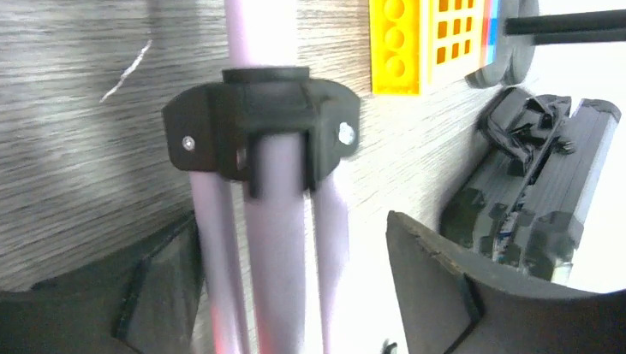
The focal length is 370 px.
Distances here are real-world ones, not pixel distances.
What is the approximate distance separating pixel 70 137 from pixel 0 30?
1.24 inches

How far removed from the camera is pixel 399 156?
0.28m

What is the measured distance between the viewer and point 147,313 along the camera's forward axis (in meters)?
0.09

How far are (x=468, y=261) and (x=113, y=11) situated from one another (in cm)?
12.3

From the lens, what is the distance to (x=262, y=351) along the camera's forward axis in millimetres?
119

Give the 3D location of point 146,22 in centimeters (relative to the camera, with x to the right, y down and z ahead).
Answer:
(-5.4, -5.0, 11.8)

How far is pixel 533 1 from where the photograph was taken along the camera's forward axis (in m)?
0.41

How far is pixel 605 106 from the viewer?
0.47 m

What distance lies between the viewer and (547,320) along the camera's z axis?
0.05 metres

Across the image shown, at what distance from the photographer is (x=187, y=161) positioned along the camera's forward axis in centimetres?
10.3

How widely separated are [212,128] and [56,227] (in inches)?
2.38

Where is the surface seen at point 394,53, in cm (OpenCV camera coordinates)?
(4.6, -7.0, 21.0)

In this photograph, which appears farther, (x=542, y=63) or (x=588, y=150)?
(x=542, y=63)

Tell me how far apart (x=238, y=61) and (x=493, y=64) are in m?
0.32

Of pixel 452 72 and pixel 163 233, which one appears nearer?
pixel 163 233

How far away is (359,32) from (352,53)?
1.3cm

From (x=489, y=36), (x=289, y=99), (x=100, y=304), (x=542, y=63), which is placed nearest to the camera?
(x=100, y=304)

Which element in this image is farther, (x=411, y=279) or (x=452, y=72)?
(x=452, y=72)

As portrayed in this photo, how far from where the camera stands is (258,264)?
10.8 cm

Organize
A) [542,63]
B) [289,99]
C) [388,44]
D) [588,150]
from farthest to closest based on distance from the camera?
[542,63], [588,150], [388,44], [289,99]

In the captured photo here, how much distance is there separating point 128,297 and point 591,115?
21.60 inches

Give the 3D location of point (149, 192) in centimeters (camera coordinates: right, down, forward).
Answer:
(-5.9, 0.6, 13.1)

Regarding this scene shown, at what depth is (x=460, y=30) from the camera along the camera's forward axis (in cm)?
23.2
